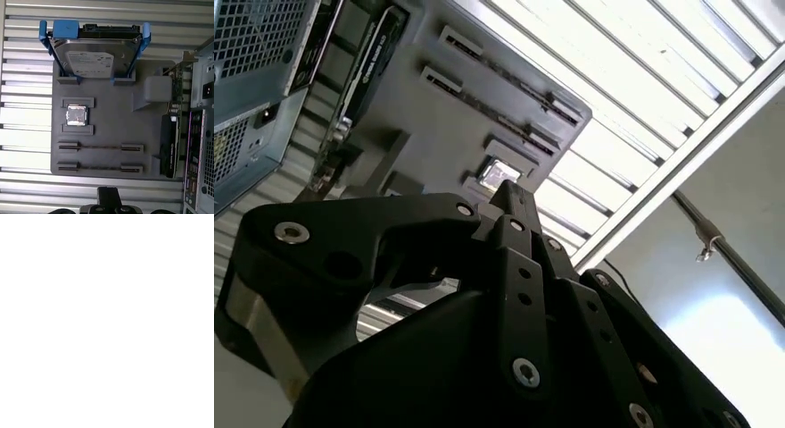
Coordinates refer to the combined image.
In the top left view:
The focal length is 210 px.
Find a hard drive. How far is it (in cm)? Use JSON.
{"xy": [96, 53], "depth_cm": 25.3}
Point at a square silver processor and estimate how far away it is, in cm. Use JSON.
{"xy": [76, 115], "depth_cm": 35.6}
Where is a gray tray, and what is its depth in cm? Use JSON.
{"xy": [108, 105], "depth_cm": 36.6}
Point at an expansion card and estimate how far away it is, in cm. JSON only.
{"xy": [170, 154], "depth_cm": 29.7}
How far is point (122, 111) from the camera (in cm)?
36.6
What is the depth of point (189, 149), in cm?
35.5
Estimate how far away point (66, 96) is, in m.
0.37
